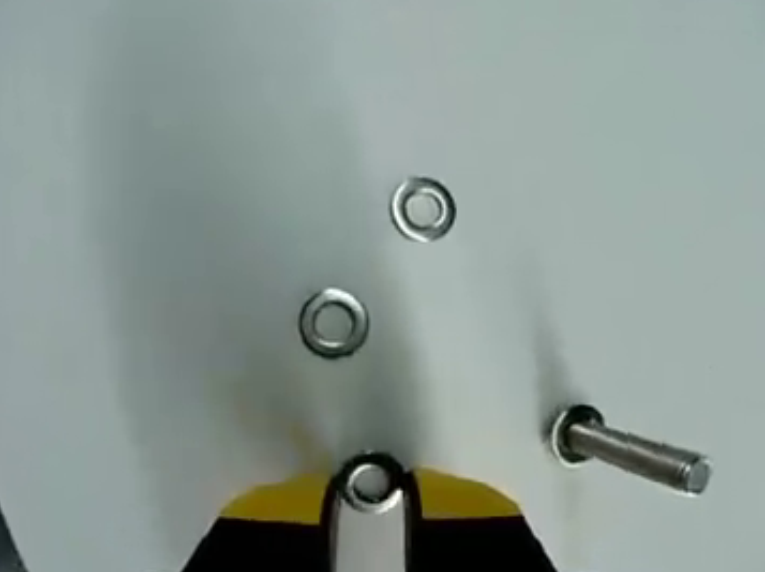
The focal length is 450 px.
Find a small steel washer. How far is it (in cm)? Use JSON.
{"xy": [421, 189], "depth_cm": 13.3}
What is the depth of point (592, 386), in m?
0.13
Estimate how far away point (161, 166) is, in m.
0.13
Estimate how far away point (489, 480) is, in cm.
12.2
